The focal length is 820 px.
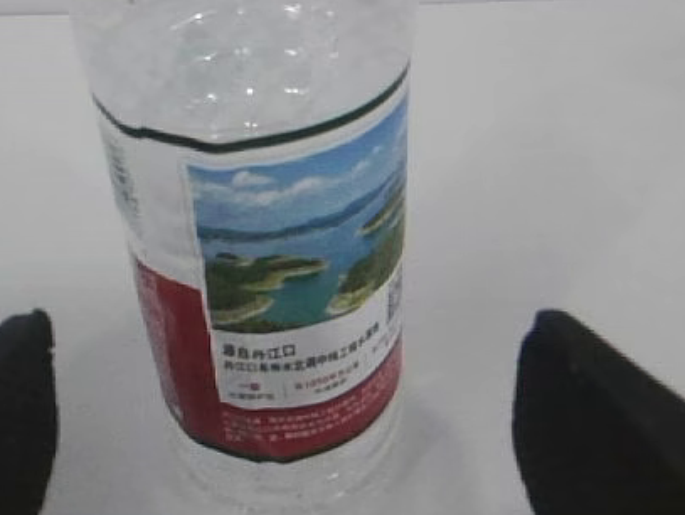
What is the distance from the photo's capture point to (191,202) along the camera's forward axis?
14.6 cm

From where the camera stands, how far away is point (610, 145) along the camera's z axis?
34.3cm

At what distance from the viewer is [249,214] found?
0.146m

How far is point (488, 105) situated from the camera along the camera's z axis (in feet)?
1.204

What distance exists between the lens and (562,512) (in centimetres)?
10.4

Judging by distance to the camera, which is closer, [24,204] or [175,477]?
[175,477]

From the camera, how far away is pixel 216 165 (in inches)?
5.44

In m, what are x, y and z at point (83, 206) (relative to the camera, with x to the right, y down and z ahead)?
(-0.102, -0.020, 0.321)

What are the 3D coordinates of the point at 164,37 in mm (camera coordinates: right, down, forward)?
(-29, -36, 132)

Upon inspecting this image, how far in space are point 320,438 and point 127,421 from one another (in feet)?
0.264

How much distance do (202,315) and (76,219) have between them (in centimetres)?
16.8

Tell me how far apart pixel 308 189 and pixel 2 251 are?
19.8 centimetres

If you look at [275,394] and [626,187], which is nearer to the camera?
[275,394]

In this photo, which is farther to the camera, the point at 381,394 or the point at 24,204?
the point at 24,204

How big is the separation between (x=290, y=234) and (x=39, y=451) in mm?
61

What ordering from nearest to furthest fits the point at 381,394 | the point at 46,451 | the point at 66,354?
the point at 46,451, the point at 381,394, the point at 66,354

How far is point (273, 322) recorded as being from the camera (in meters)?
0.166

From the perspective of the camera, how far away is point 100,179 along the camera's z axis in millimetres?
333

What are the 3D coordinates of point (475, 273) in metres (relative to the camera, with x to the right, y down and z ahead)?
(0.045, 0.005, 0.290)

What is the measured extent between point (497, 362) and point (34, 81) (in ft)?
0.863

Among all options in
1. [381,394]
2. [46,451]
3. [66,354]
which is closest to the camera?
[46,451]

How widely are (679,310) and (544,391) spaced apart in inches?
7.36

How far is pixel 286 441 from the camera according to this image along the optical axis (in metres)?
0.191
